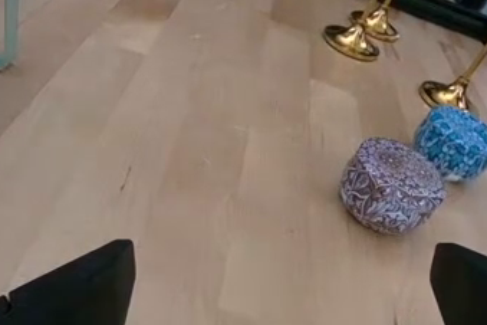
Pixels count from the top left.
[INFO] the shiny brass candle stick holder at 440,94 distance (gripper tips): 44.6 centimeters
